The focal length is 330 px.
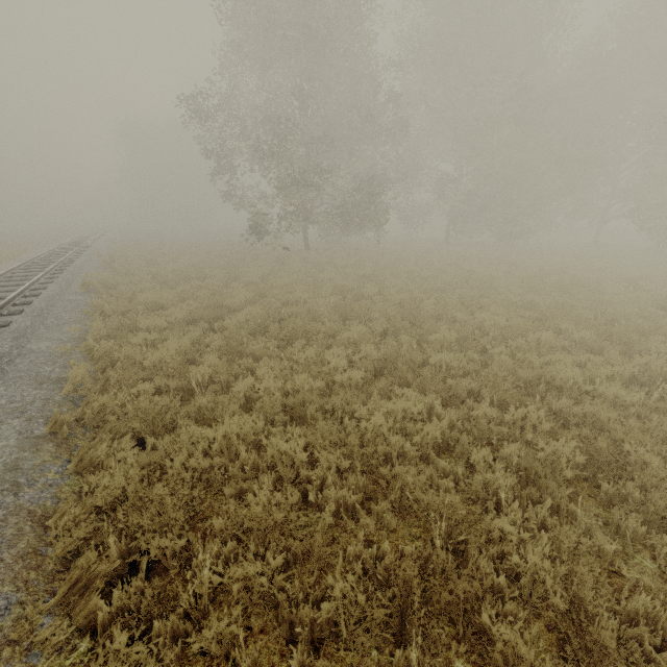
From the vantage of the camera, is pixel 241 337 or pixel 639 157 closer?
pixel 241 337

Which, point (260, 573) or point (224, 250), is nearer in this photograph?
point (260, 573)

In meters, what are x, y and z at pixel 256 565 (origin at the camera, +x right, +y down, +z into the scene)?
(-0.63, 1.92, 2.76)

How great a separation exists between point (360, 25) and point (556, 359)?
842 inches

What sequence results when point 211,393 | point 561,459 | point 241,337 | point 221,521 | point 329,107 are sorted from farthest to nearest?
point 329,107
point 241,337
point 211,393
point 561,459
point 221,521

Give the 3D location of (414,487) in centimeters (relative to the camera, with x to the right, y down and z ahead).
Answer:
(93, 177, 383)

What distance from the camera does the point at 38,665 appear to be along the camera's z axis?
7.94 feet

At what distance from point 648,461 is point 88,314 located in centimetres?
1240

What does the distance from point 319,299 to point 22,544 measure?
9548mm

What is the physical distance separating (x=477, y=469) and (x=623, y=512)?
1605mm

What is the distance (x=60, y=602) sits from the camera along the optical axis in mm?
2844

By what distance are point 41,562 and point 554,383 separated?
24.1ft

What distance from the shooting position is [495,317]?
9.27 m

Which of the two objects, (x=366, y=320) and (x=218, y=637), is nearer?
(x=218, y=637)

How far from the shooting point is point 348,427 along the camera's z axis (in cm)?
491

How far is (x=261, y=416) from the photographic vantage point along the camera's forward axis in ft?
17.0

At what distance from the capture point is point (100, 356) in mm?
7434

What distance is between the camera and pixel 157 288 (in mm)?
13547

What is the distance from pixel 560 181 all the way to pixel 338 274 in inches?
908

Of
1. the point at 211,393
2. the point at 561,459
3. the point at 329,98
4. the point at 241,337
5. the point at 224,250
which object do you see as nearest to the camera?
the point at 561,459

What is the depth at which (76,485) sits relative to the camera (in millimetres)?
4031

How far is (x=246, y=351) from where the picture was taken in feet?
24.6

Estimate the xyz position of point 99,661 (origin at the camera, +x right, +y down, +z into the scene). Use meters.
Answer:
(-1.69, 2.37, 2.42)
